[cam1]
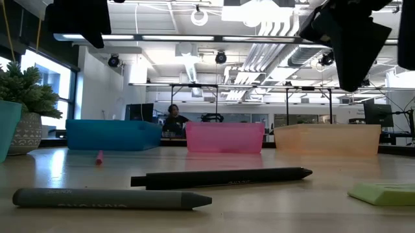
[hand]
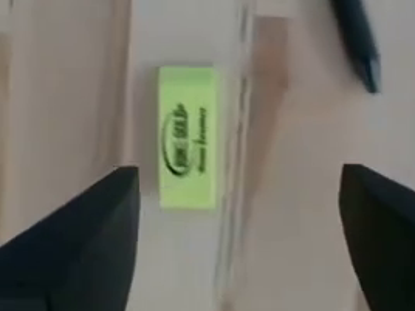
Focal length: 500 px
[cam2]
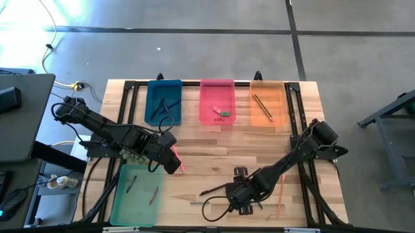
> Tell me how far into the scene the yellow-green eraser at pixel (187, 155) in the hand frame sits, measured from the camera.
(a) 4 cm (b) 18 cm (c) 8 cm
(b) 18 cm
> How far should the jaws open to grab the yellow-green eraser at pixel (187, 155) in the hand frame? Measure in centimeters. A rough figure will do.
2 cm
